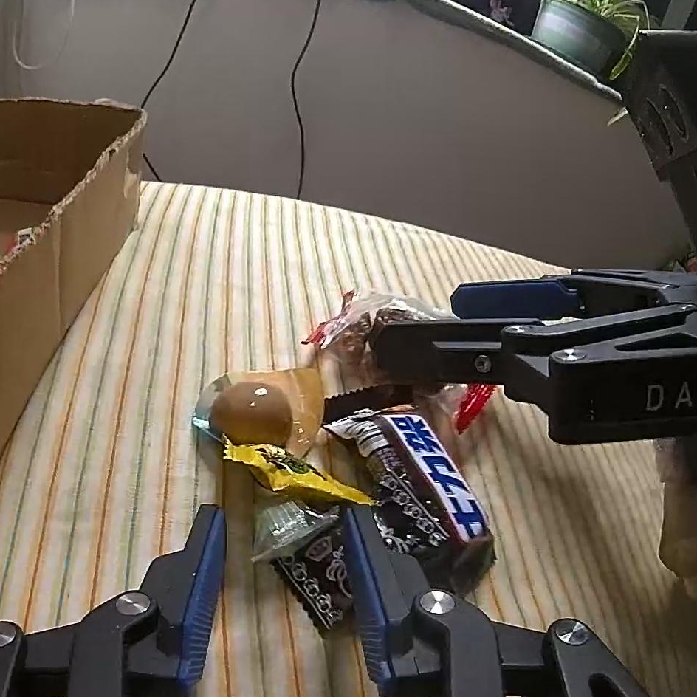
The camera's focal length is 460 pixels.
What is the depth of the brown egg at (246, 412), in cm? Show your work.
True size ≈ 2.7 cm
Endpoints: (210, 411), (292, 414)
Size in pixels = √((292 - 210)² + (414 - 411)²) = 82 px
Depth = focal length · true size / size in pixels = 460 · 2.7 / 82 = 15.1 cm
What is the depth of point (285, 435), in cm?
15.0
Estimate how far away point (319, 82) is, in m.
0.441
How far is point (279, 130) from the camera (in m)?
0.489
